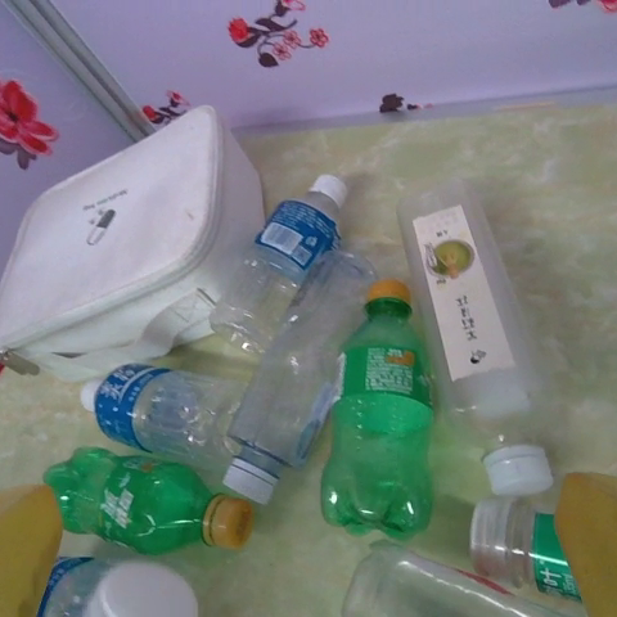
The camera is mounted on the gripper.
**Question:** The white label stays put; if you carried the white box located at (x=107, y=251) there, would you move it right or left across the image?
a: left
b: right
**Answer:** b

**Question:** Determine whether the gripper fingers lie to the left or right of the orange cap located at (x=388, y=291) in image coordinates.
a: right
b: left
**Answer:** b

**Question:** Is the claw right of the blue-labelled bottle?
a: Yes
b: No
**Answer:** a

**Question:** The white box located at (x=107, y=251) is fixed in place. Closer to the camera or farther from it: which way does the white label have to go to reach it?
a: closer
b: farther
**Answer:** b

